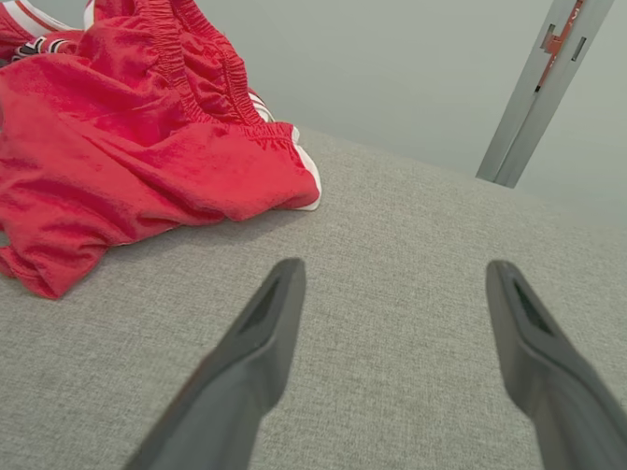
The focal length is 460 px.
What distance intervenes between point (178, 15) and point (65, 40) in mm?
81

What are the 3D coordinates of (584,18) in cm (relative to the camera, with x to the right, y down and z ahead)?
(38.4, -31.1, 60.5)

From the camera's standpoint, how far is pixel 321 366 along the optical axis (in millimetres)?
227

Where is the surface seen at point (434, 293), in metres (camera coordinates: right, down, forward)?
(0.077, 0.037, 0.282)

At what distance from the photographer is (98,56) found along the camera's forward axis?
300 millimetres

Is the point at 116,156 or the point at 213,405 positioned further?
the point at 116,156

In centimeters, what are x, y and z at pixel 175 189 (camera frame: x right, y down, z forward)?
(-7.4, -2.5, 26.2)

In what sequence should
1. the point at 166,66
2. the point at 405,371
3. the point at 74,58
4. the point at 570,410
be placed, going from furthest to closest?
the point at 166,66 → the point at 74,58 → the point at 405,371 → the point at 570,410

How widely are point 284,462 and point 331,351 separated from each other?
0.199 ft

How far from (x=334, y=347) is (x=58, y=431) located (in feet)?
0.400

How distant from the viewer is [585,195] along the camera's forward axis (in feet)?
2.437

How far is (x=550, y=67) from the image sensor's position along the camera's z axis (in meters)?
0.652

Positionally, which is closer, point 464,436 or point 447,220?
point 464,436

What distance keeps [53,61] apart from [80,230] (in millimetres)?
112

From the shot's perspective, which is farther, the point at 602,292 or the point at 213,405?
the point at 602,292

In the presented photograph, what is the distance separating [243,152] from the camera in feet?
0.988

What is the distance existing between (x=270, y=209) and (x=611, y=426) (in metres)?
0.277

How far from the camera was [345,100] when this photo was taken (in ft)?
2.430

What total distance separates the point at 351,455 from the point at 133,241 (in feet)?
0.519

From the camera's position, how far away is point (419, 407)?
0.710ft

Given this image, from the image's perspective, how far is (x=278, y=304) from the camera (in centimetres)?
9.3

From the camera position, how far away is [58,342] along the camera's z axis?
21.9cm

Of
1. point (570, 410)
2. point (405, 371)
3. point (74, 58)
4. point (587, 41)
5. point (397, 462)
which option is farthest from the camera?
point (587, 41)
